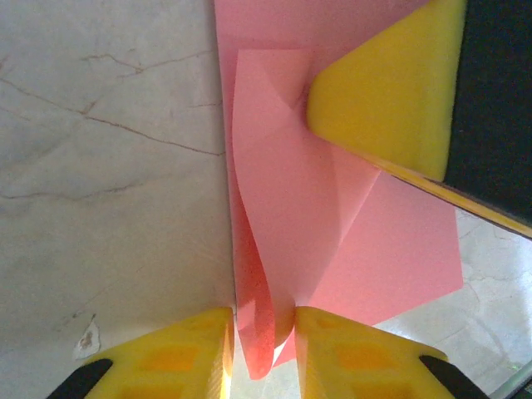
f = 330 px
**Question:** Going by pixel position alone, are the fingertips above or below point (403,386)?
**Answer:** Above.

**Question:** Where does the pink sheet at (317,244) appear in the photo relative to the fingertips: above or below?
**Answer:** Above.

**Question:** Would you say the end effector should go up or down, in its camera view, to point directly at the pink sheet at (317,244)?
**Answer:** Up.

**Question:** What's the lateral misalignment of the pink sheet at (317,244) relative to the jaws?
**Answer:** Right by 17 mm.

